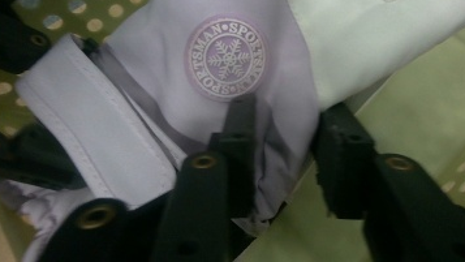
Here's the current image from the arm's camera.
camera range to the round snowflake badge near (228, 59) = 4 in.
